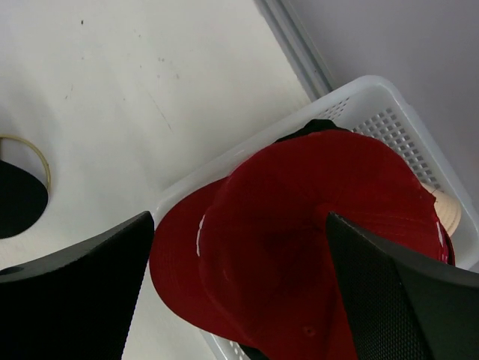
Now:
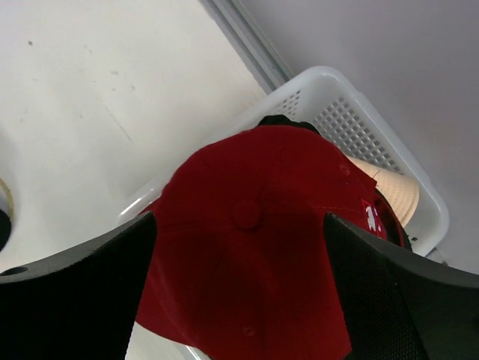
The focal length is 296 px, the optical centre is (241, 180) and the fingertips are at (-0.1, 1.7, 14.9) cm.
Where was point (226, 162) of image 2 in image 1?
[303, 162]
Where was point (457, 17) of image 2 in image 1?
out of view
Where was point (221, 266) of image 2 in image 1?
[296, 264]
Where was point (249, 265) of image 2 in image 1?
[324, 266]
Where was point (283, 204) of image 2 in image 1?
[360, 210]
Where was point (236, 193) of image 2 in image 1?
[313, 194]
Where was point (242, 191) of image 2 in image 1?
[319, 193]
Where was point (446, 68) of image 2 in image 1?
out of view
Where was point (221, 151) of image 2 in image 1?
[293, 151]
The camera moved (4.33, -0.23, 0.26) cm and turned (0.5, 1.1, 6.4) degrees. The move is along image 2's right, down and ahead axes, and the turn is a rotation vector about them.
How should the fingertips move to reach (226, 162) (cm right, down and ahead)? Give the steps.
Match in image 1: (303, 162)
Lens distortion: small
Corrected for the turn = (303, 162) rotated by (-0.5, -1.1, -6.4) degrees = (295, 158)
Parallax in x = 295 - 226 = 69 px
Pixels from centre = 295 - 241 = 54 px
Depth = (focal length * move right - pixels from centre * move ahead) / parallax = (296 * 4.33 - 54 * 0.26) / 69 = (1281.68 - 14.04) / 69 = 1267.64 / 69 = 18.4 cm
Right of the camera = (x - centre x) * depth / focal length = (226 - 241) * 18.4 / 296 = -0.9 cm
Down from the camera = (y - centre y) * depth / focal length = (162 - 180) * 18.4 / 296 = -1.1 cm
Offset = (right, down, depth) - fingertips = (-0.9, -1.1, 18.4) - (-0.1, 1.7, 14.9) = (-0.8, -2.8, 3.5) cm
Between the fingers? no
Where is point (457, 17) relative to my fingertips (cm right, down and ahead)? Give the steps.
Match in image 1: out of view, so can't triangulate
Estimated depth: about 23.6 cm
Right of the camera: about 17.5 cm
Down from the camera: about -13.1 cm
Offset = (right, down, depth) - fingertips = (17.5, -13.1, 23.6) - (-0.1, 1.7, 14.9) = (17.6, -14.8, 8.7) cm
Between the fingers? no
